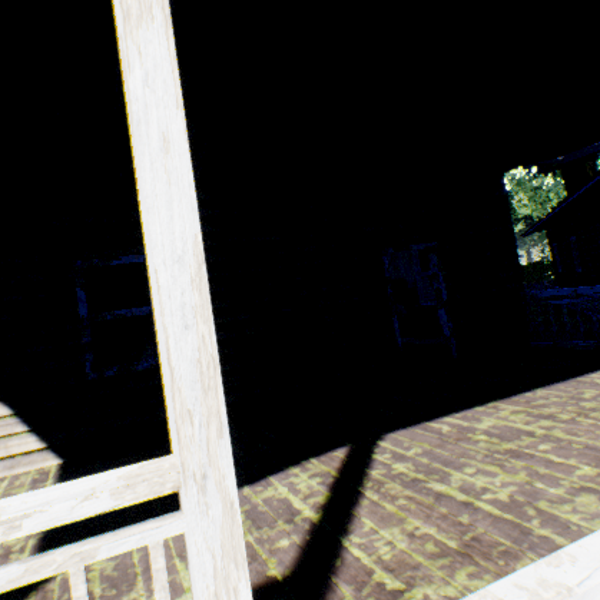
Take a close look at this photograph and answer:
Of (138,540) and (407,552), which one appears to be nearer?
(138,540)

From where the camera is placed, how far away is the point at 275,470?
4.54 m

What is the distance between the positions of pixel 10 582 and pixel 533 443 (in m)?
4.17

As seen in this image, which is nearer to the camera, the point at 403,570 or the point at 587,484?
the point at 403,570

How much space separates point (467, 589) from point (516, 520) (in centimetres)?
79

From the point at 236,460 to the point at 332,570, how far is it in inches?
93.0

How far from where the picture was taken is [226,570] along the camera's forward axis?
1.71m

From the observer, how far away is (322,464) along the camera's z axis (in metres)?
4.52

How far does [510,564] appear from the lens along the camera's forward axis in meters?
2.65

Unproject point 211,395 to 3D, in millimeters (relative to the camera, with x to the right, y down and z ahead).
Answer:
(-336, 353, 1719)

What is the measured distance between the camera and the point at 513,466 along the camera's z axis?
391 cm

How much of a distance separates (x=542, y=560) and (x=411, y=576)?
26.5 inches

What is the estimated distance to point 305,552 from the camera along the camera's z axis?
3.04m

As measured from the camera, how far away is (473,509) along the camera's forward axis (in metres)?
3.30

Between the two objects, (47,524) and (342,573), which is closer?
(47,524)

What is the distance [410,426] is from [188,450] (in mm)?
4111

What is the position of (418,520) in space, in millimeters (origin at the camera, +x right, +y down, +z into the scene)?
(792, 1482, 3243)

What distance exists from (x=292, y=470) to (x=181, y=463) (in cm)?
302

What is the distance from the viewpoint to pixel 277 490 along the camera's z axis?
406cm

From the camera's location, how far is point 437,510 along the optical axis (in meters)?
3.35

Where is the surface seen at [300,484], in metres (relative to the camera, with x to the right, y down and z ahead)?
(-0.01, 1.60, 4.12)

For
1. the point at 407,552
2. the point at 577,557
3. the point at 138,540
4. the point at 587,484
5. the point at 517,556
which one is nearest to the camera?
the point at 138,540

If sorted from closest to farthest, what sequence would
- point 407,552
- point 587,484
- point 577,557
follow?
point 577,557 → point 407,552 → point 587,484
